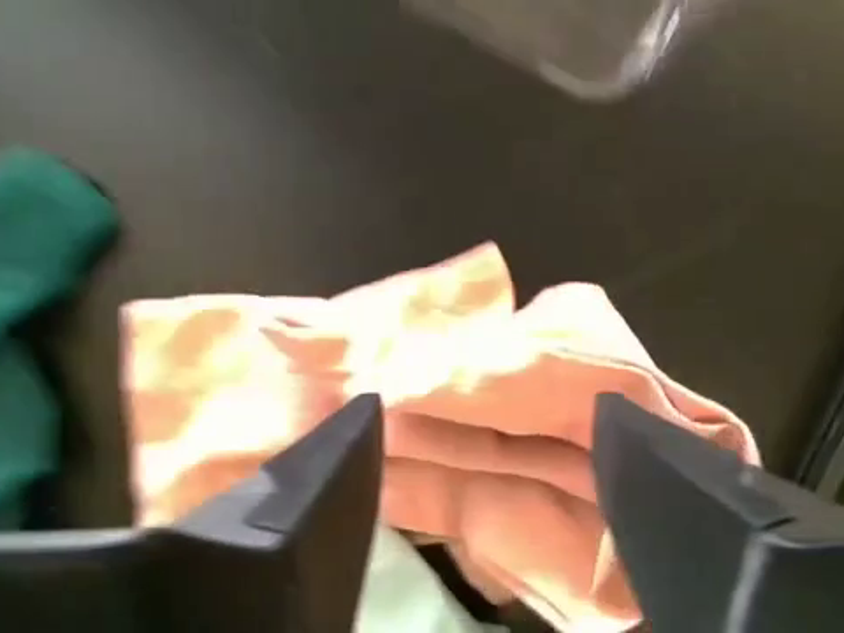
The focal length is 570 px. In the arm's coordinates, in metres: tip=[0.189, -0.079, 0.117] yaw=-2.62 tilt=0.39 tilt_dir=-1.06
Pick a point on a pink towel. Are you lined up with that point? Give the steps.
Pink towel: at (391, 380)
Spot straight below the gripper: (472, 388)
Gap right in the picture ≈ -0.025 m
Gap up in the picture ≈ 0.001 m
Picture right, in the arm's axes = (cos(yaw), sin(yaw)) = (cos(-2.62), sin(-2.62)) = (-0.867, -0.498)
Picture up, in the arm's axes = (-sin(yaw), cos(yaw)) = (0.498, -0.867)
Move = gap right × picture right + gap up × picture up = -0.025 × (-0.867, -0.498) + 0.001 × (0.498, -0.867) = (0.022, 0.012) m
Target = tip + move = (0.189, -0.079) + (0.022, 0.012) = (0.211, -0.067) m
Distance to move = √(0.022² + 0.012²) = 0.025 m
Lined up (within 0.02 m)? 0.025 ≥ 0.02, so no
